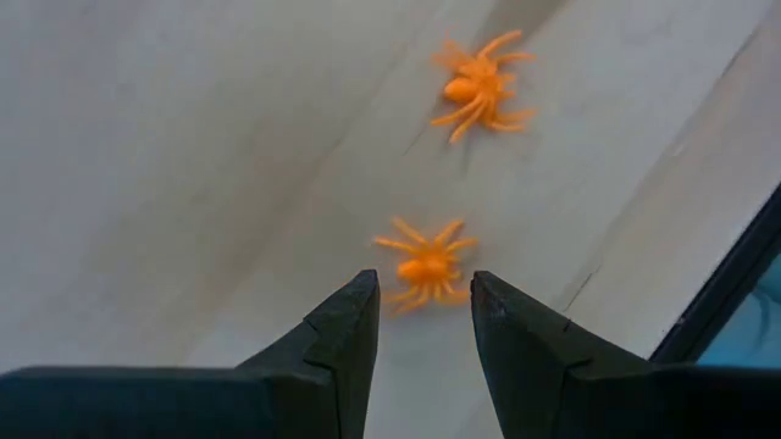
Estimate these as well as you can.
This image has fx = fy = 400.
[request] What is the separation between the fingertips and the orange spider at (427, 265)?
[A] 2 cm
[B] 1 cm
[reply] B
